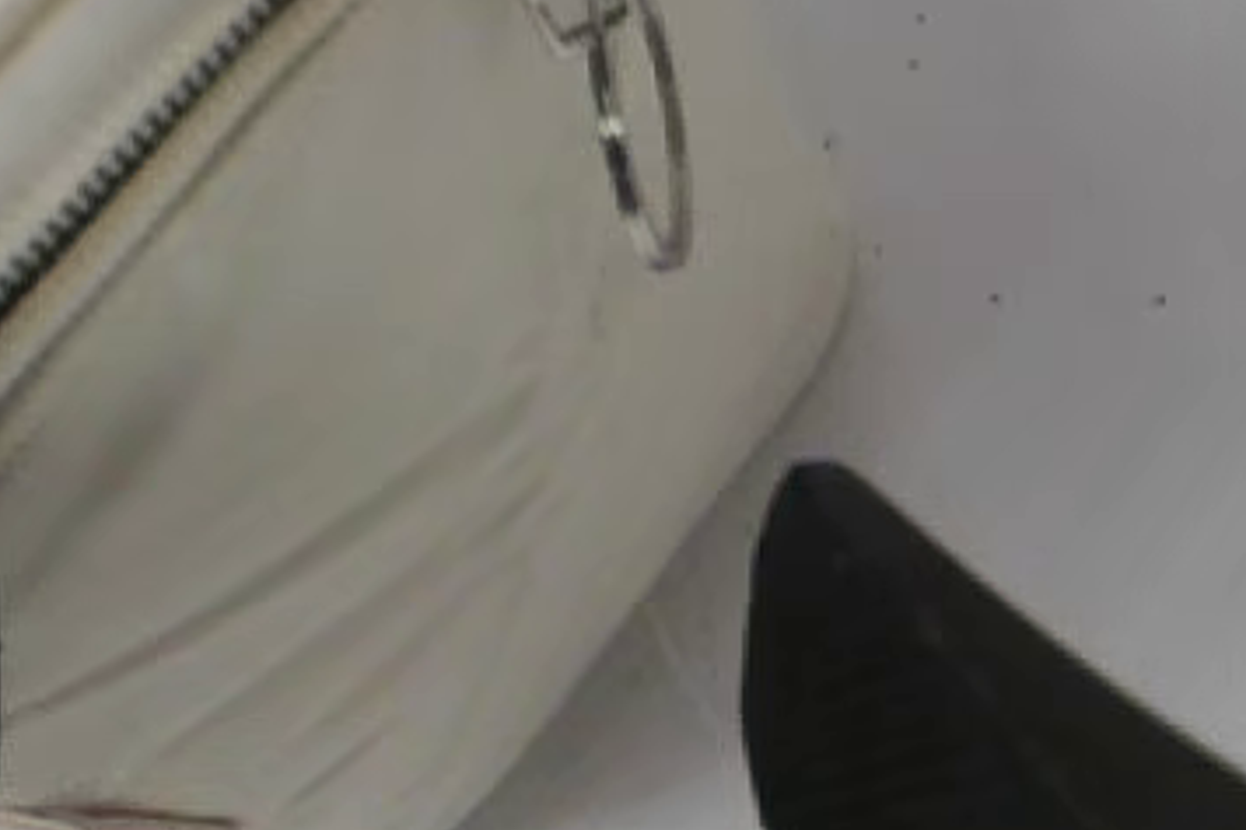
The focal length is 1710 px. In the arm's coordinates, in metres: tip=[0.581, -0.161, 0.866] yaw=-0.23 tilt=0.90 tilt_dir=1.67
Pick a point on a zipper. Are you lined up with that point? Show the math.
Zipper: pixel (103, 187)
Spot straight below the gripper: (668, 769)
Gap right in the image: about -0.010 m
Gap up in the image: about 0.026 m
Image right, in the arm's axes = (cos(yaw), sin(yaw)) = (cos(-0.23), sin(-0.23)) = (0.974, -0.228)
Image up, in the arm's axes = (-sin(yaw), cos(yaw)) = (0.228, 0.974)
Move = gap right * image right + gap up * image up = -0.010 * (0.974, -0.228) + 0.026 * (0.228, 0.974) = (-0.004, 0.028) m
Goal = tip + move = (0.581, -0.161) + (-0.004, 0.028) = (0.577, -0.133) m
Distance to move = sqrt((-0.004)^2 + 0.028^2) = 0.028 m
Lined up (within 0.02 m)? 0.028 >= 0.02, so no
